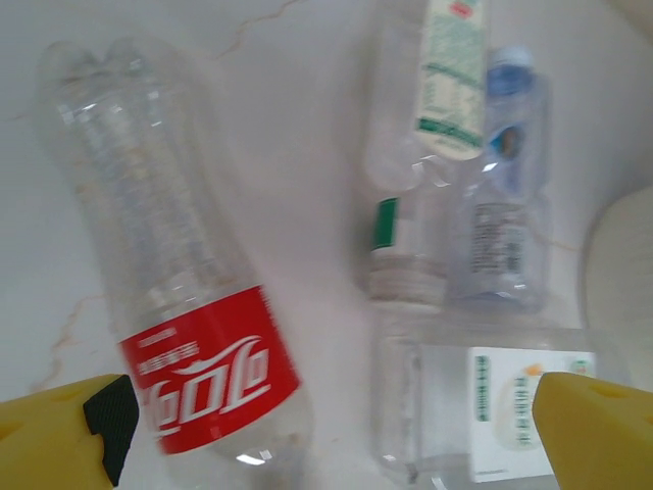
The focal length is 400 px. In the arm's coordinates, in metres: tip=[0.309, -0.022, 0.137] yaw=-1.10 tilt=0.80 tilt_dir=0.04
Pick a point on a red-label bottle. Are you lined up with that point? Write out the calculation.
Red-label bottle: at (195, 338)
Where the gripper would land if lowered straight down: (269, 379)
Gap right in the image ≈ -0.026 m
Gap up in the image ≈ 0.014 m
Image right, in the arm's axes = (cos(yaw), sin(yaw)) = (cos(-1.10), sin(-1.10)) = (0.454, -0.891)
Image up, in the arm's axes = (-sin(yaw), cos(yaw)) = (0.891, 0.454)
Move = gap right × image right + gap up × image up = -0.026 × (0.454, -0.891) + 0.014 × (0.891, 0.454) = (0.001, 0.030) m
Goal = tip + move = (0.309, -0.022) + (0.001, 0.030) = (0.310, 0.008) m
Distance to move = √(0.001² + 0.030²) = 0.030 m
Lined up (within 0.02 m)? 0.030 ≥ 0.02, so no
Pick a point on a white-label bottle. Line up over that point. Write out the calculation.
White-label bottle: at (490, 409)
Where the gripper would land if lowered straight down: (269, 379)
Gap right in the image ≈ 0.108 m
Gap up in the image ≈ -0.018 m
Image right, in the arm's axes = (cos(yaw), sin(yaw)) = (cos(-1.10), sin(-1.10)) = (0.454, -0.891)
Image up, in the arm's axes = (-sin(yaw), cos(yaw)) = (0.891, 0.454)
Move = gap right × image right + gap up × image up = 0.108 × (0.454, -0.891) + (-0.018) × (0.891, 0.454) = (0.033, -0.104) m
Goal = tip + move = (0.309, -0.022) + (0.033, -0.104) = (0.342, -0.126) m
Distance to move = √(0.033² + (-0.104)²) = 0.109 m
Lined up to begin with (within 0.02 m)? 0.109 ≥ 0.02, so no
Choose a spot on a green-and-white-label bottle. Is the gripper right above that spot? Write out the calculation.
Green-and-white-label bottle: at (449, 83)
Where the gripper would land if lowered straight down: (269, 379)
Gap right in the image ≈ 0.090 m
Gap up in the image ≈ 0.143 m
Image right, in the arm's axes = (cos(yaw), sin(yaw)) = (cos(-1.10), sin(-1.10)) = (0.454, -0.891)
Image up, in the arm's axes = (-sin(yaw), cos(yaw)) = (0.891, 0.454)
Move = gap right × image right + gap up × image up = 0.090 × (0.454, -0.891) + 0.143 × (0.891, 0.454) = (0.168, -0.015) m
Goal = tip + move = (0.309, -0.022) + (0.168, -0.015) = (0.477, -0.037) m
Distance to move = √(0.168² + (-0.015)²) = 0.169 m
Lined up (within 0.02 m)? 0.169 ≥ 0.02, so no
